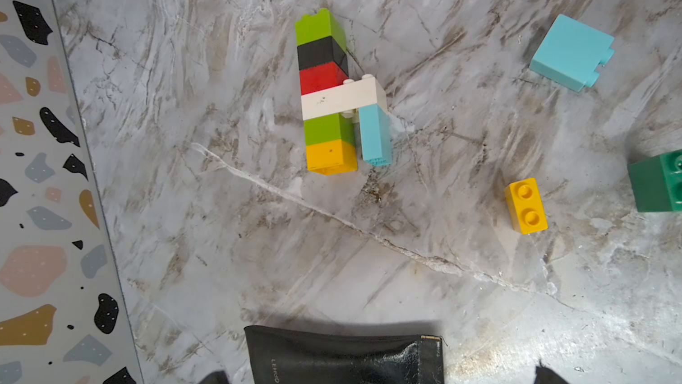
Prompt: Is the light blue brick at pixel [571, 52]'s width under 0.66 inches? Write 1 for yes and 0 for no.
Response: 0

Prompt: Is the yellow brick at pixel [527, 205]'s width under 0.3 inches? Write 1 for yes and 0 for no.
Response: 0

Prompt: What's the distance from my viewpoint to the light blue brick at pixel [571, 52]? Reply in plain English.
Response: Close to 8.2 inches.

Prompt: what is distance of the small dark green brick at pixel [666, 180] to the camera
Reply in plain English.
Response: I'd estimate 6.9 inches.

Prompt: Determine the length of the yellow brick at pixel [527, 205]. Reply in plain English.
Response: 1.3 inches or so.

